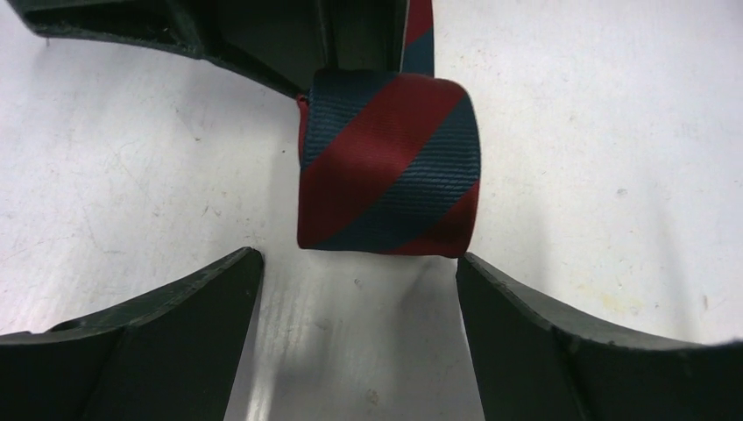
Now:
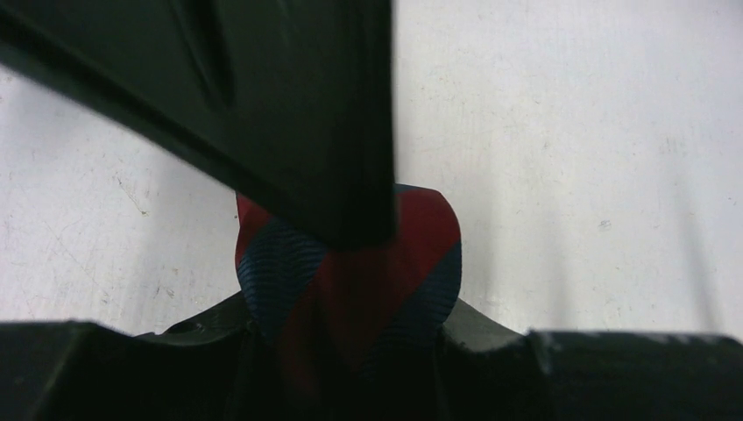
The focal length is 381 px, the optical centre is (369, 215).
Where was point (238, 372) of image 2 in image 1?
on the gripper
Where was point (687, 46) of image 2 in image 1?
[704, 44]
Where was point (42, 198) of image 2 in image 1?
[103, 117]
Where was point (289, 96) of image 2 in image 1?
moved
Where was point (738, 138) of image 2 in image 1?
out of view
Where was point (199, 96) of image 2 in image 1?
moved
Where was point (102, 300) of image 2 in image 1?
[154, 213]
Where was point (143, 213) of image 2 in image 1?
[196, 140]
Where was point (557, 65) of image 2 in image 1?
[585, 49]
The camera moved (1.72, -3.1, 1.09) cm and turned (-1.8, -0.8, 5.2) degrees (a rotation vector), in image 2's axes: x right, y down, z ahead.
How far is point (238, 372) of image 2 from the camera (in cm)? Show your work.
Same point in image 1: it moves with the camera, so can't triangulate
Estimated depth ≈ 6.3 cm
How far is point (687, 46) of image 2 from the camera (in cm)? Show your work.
Same point in image 1: (704, 44)
Lens distortion: small
With the camera's turn undone = (704, 44) rotated by (1.8, 0.8, -5.2) degrees = (701, -4)
Shift in y = -4 - 46 = -50 px
Pixels from centre = -4 - 215 = -219 px
Depth = (focal length × move down - pixels from centre × move ahead) / shift = (381 × (-3.1) - (-219) × 1.09) / (-50) = (-1181.1 - (-238.71)) / (-50) = -942.39 / (-50) = 18.8 cm
